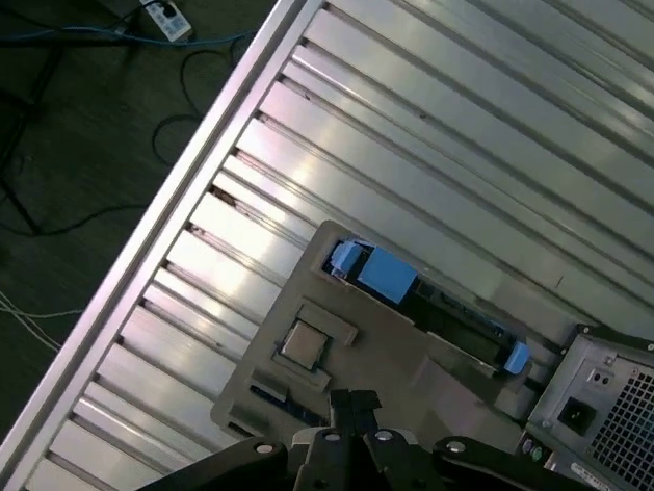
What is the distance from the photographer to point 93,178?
1188mm

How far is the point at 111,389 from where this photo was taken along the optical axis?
14.51 inches

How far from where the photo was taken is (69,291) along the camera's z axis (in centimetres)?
118.5

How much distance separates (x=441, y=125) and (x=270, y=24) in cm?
18.3

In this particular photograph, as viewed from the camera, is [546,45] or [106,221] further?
[106,221]

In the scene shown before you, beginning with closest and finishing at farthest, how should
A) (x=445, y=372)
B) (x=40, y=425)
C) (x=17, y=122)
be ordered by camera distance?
(x=445, y=372) < (x=40, y=425) < (x=17, y=122)

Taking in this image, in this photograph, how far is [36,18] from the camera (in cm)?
116.5

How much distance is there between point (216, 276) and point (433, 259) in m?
0.198

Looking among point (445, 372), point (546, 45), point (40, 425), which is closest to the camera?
point (445, 372)

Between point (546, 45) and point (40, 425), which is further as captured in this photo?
point (546, 45)

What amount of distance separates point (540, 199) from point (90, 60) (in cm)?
129.7

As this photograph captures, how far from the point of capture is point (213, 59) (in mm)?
1218

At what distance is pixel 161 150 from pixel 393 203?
3.319 ft

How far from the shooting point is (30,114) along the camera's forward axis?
1.180 meters

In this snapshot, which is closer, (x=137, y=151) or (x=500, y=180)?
(x=500, y=180)

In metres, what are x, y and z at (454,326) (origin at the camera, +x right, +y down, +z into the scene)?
(0.069, 0.044, 0.223)

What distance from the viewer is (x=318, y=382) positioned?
13.99 inches

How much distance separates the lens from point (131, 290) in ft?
1.205

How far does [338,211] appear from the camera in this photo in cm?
38.0

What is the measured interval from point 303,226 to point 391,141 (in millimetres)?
114

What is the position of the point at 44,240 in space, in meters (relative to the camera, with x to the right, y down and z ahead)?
(-0.822, -0.014, 1.182)

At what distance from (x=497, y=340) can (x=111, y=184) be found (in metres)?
1.227

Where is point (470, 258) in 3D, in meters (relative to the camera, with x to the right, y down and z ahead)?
(0.133, 0.012, 0.382)
